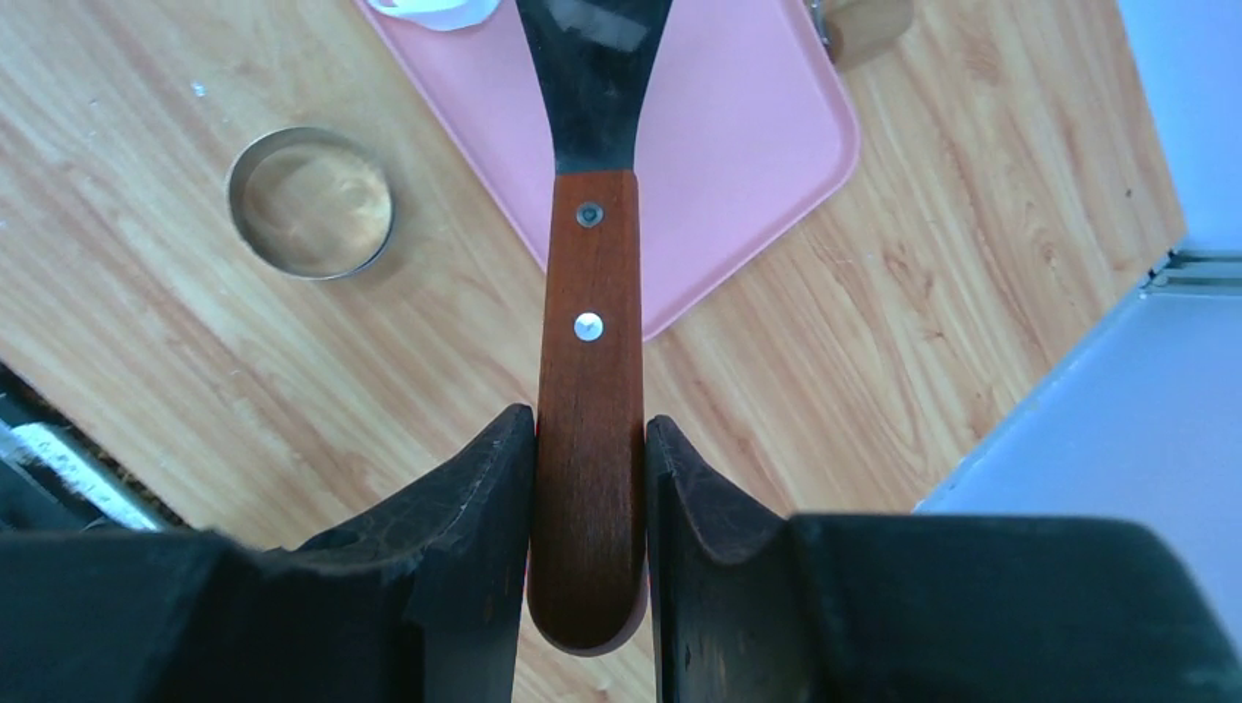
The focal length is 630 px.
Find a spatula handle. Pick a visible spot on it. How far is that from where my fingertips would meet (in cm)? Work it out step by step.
Where the fingertips would meet: pixel (589, 424), depth ≈ 14.9 cm
Spatula handle: pixel (588, 548), depth ≈ 12.5 cm
Forward = object depth − fingertip depth = 12.5 − 14.9 = -2.4 cm
Right of the fingertips ≈ 0.1 cm
Down from the fingertips ≈ 2.2 cm
Straight-line distance = √(forward² + right² + down²) = √((-2.4)² + 0.1² + 2.2²) = 3.3 cm
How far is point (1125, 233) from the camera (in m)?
0.52
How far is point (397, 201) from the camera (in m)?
0.32
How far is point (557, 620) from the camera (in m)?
0.12
